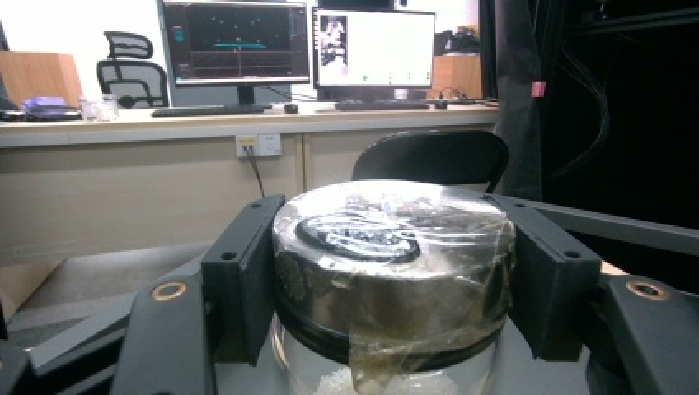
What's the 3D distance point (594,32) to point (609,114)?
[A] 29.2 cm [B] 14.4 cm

A

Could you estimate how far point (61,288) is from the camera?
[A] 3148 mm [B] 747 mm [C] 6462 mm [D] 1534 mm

D

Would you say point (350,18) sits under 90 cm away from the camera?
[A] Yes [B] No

B

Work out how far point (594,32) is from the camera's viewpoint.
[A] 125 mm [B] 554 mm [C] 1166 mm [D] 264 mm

C

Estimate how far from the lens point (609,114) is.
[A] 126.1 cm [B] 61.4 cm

A

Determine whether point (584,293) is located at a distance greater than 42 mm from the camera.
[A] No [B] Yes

B

